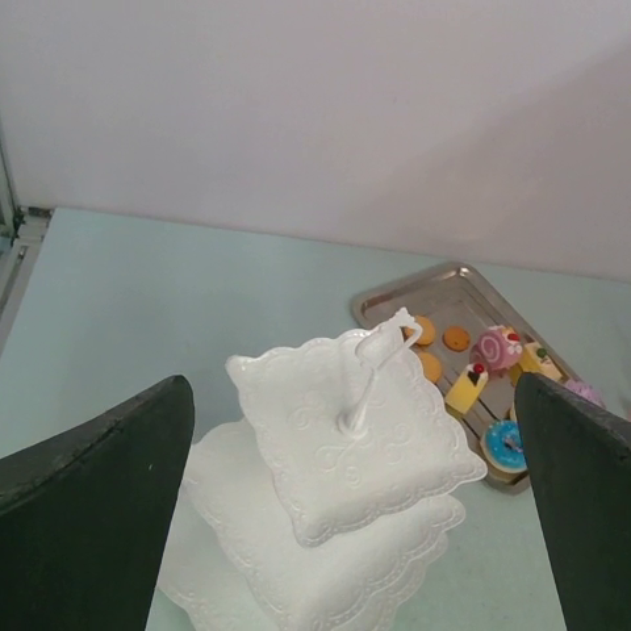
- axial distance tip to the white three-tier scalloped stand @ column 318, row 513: 2.0 in
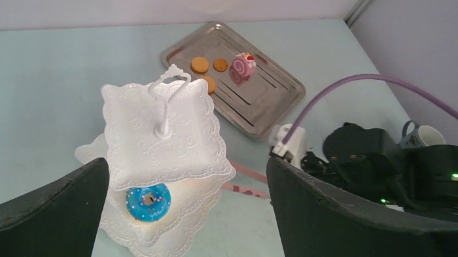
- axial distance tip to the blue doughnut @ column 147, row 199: 4.3 in
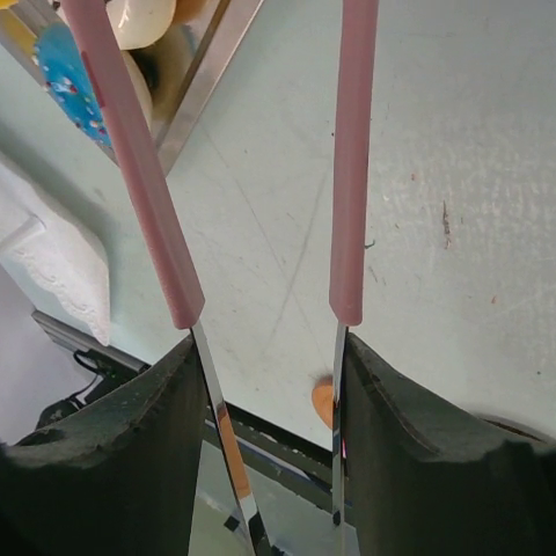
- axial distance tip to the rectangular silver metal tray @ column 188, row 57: 5.6 in
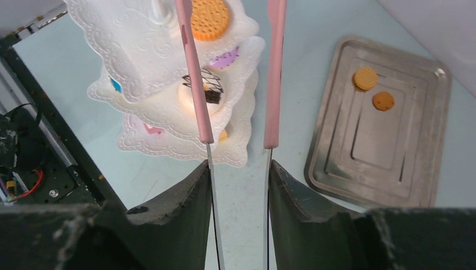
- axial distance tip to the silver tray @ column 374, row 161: 7.2 in
